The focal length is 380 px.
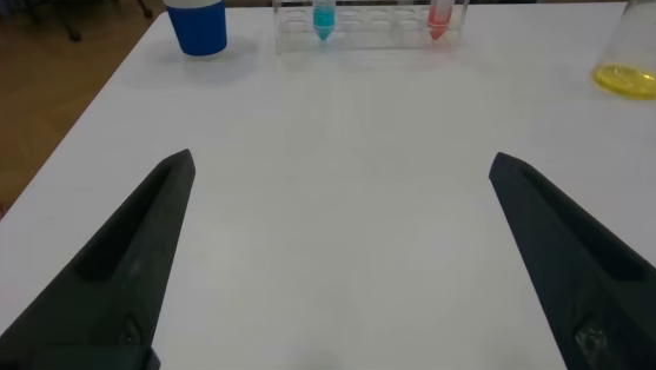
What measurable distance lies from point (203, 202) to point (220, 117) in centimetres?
11.8

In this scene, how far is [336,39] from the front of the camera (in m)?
0.52

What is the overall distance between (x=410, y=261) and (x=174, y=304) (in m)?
0.16

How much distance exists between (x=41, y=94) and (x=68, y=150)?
1.85m

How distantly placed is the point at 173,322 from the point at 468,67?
423mm

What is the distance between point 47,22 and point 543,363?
10.330 ft

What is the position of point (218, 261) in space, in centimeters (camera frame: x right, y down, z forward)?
(-7.7, 5.3, 26.4)

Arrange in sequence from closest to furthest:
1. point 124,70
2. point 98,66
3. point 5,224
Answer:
point 5,224, point 124,70, point 98,66

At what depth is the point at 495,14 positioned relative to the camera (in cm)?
59.1

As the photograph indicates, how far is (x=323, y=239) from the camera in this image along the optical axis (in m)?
0.28

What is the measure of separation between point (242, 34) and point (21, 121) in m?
1.62

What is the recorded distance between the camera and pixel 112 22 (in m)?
2.37

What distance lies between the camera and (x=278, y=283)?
9.98 inches

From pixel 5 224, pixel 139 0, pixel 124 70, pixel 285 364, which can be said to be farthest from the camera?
pixel 139 0

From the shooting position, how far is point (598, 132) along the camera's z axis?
14.92 inches

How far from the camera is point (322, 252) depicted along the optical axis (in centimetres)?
27.1

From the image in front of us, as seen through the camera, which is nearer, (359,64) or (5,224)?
(5,224)

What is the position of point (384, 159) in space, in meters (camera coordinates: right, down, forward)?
(0.051, -0.023, 0.345)

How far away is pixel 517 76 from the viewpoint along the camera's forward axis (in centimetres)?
45.7

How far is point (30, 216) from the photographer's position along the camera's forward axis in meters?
0.29

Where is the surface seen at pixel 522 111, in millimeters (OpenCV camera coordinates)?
(203, -77, 403)

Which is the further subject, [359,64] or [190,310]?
[359,64]
